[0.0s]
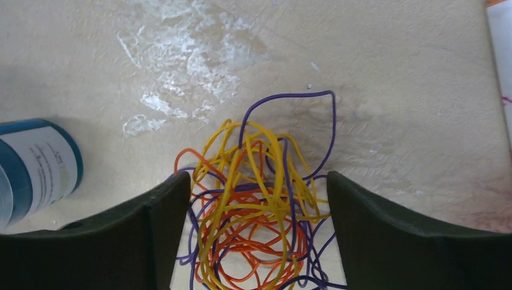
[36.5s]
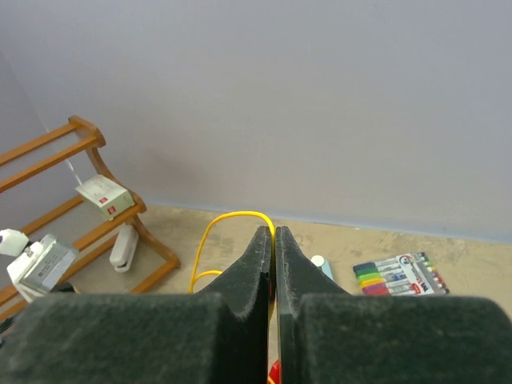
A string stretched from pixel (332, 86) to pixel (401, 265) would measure 0.348 m.
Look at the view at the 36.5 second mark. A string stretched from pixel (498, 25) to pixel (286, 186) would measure 0.444 m.
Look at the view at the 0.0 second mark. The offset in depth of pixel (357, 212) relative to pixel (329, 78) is -0.072 m.
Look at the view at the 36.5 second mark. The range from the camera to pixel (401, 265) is 0.628 m.
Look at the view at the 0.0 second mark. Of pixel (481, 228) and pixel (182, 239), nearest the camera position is pixel (182, 239).
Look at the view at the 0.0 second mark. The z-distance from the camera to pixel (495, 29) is 0.141 m.
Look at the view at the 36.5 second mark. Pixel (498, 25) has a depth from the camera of 0.437 m.
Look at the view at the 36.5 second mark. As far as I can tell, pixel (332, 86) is 0.564 m from the camera.
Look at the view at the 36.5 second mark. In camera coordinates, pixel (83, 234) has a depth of 0.636 m.
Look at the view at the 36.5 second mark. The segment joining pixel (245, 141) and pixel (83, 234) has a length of 0.342 m.
